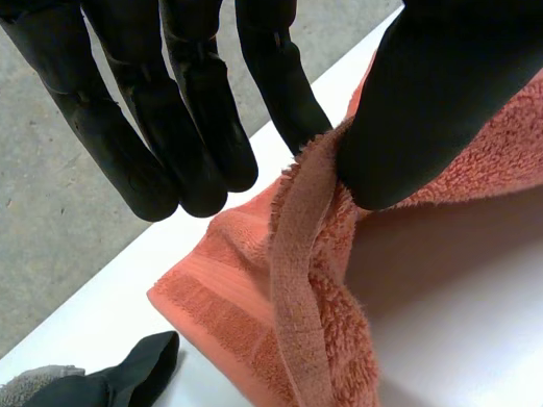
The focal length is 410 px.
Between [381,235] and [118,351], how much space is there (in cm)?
26.4

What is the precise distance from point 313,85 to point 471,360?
614mm

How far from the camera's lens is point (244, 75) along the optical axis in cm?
67.4

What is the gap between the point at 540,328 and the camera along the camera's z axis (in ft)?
0.593

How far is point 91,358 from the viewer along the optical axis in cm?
39.0

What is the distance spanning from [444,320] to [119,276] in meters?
0.430

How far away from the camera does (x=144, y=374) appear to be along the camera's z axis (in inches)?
10.06

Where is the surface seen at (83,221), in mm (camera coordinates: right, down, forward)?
(-268, 25, 571)

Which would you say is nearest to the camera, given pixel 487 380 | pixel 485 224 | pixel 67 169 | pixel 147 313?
pixel 487 380

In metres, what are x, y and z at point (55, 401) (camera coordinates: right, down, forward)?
(-0.133, 0.122, 0.239)

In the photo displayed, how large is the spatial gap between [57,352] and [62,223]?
187mm

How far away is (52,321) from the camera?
0.536m

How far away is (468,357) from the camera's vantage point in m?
0.186

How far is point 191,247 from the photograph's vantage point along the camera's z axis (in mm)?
471

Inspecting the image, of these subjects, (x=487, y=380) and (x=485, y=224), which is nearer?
(x=487, y=380)

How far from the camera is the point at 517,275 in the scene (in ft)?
0.678

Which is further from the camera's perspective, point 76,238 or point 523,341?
point 76,238

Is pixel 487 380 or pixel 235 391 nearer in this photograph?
pixel 487 380

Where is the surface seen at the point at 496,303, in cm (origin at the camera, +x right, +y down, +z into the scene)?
(10.9, 4.9, 20.0)

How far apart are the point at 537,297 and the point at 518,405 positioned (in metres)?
0.055

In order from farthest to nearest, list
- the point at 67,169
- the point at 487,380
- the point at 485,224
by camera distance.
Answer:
1. the point at 67,169
2. the point at 485,224
3. the point at 487,380

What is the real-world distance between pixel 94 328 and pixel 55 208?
19.8cm

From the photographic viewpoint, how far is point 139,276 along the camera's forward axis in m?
0.485
